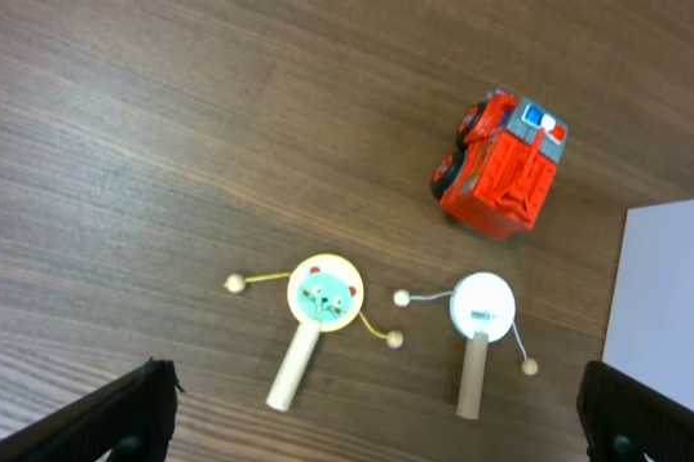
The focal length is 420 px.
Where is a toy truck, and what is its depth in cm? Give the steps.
Position in the image: (493, 176)
Edges: (470, 224), (534, 102)
Span in the image = sqrt((534 - 470)**2 + (224 - 102)**2) = 138 px
True span ~ 8.5 cm
Depth = focal length * true span / span in the image = 420 * 8.5 / 138 = 25.9 cm
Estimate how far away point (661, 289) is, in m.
0.303
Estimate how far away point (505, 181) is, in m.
0.249
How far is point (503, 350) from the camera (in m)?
0.313
